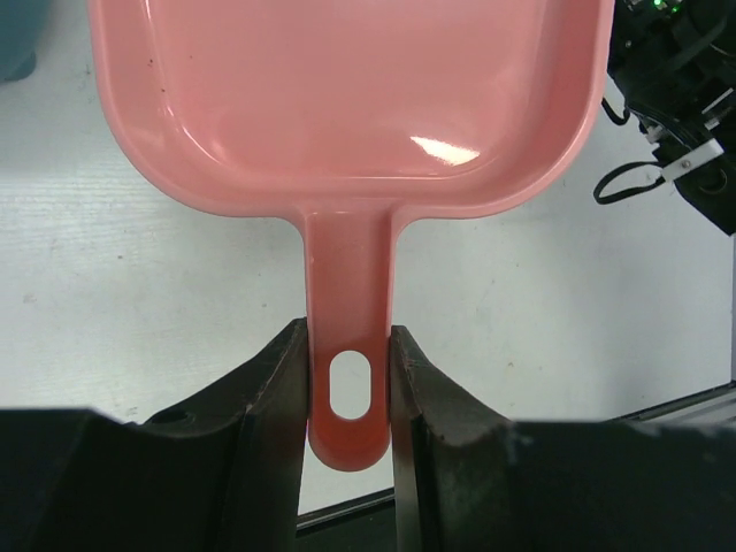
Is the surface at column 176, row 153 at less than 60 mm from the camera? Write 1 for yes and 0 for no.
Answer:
0
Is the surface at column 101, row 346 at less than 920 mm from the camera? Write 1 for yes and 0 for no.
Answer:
1
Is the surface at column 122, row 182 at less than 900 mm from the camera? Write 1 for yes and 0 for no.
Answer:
1
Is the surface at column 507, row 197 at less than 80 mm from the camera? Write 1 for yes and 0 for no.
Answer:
0
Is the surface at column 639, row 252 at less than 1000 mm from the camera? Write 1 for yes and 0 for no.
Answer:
1
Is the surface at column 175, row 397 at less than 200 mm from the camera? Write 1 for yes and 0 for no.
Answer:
0
